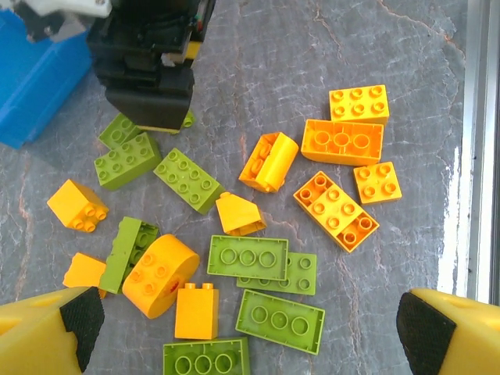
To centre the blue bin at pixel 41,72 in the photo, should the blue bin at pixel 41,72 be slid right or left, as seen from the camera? right
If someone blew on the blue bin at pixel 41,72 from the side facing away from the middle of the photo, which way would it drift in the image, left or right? right
